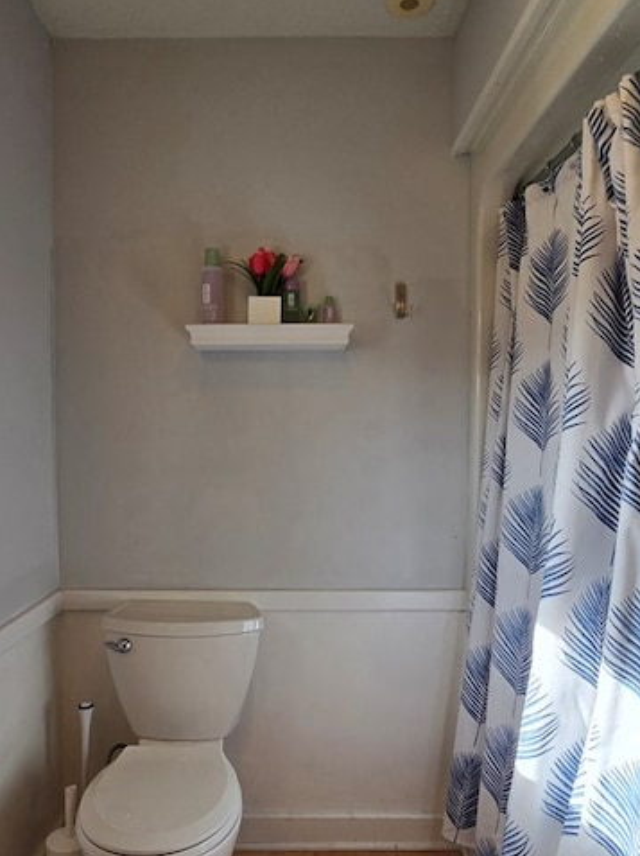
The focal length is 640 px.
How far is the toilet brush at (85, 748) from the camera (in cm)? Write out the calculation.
Edges: (85, 701), (85, 788)
Actual span parallel to the image plane ~ 23.7 cm
Apparent span = 788 - 701 = 87 px
Depth = focal length * actual span / apparent span = 640 * 23.7 / 87 = 174.3 cm
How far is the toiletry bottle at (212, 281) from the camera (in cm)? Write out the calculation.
Edges: (213, 248), (212, 323)
Actual span parallel to the image plane ~ 21.8 cm
Apparent span = sqrt((213 - 212)**2 + (323 - 248)**2) = 75 px
Depth = focal length * actual span / apparent span = 640 * 21.8 / 75 = 186.0 cm
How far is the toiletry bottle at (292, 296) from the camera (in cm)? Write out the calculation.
Edges: (293, 268), (294, 323)
Actual span parallel to the image plane ~ 15.7 cm
Apparent span = sqrt((294 - 293)**2 + (323 - 268)**2) = 55 px
Depth = focal length * actual span / apparent span = 640 * 15.7 / 55 = 182.7 cm
